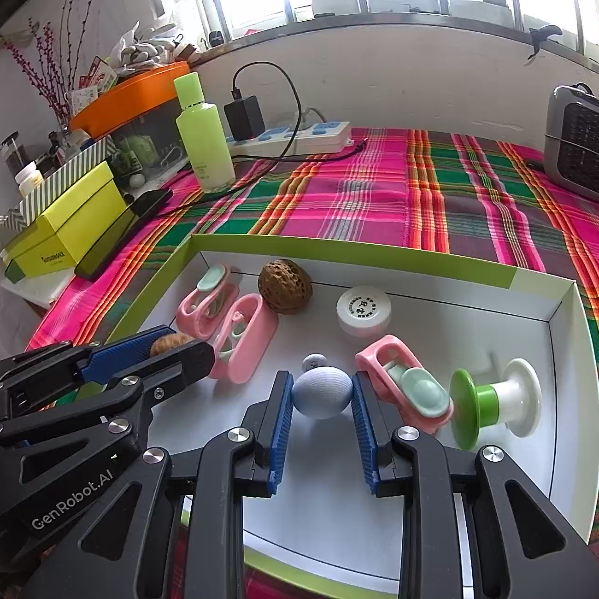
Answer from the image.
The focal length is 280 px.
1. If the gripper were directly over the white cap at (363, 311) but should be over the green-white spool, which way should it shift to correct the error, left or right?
right
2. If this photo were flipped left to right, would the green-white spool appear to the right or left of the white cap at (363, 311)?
left
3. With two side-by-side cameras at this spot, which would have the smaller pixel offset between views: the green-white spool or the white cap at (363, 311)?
the white cap
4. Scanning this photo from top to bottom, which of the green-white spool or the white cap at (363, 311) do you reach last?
the green-white spool
